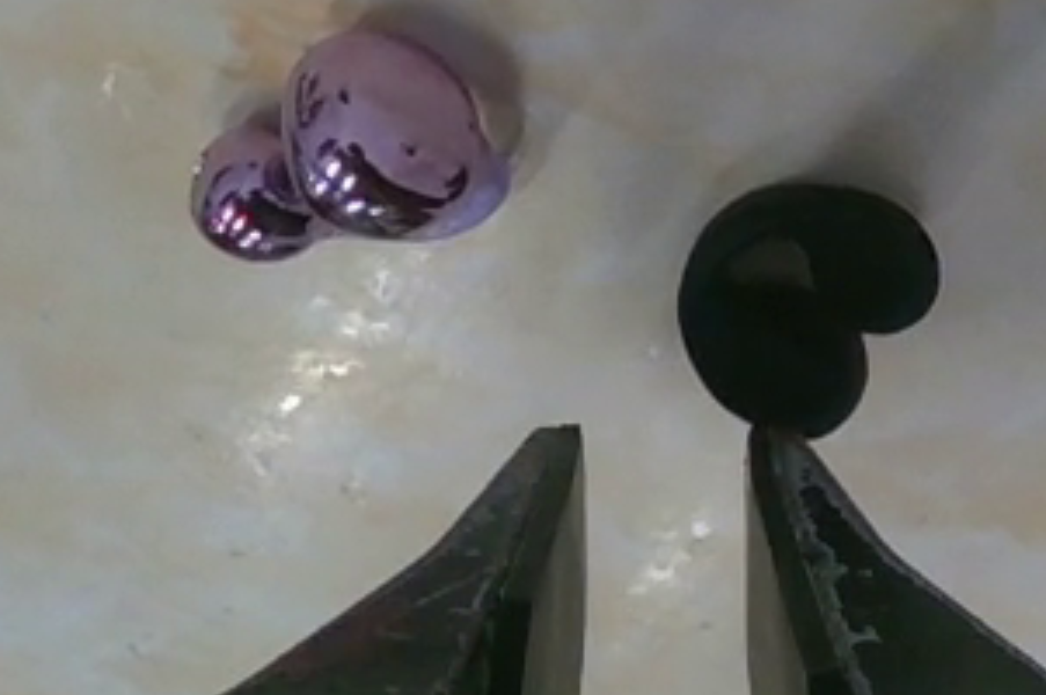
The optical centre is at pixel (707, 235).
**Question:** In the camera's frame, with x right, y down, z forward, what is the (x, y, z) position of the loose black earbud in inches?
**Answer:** (0.4, 0.3, 5.8)

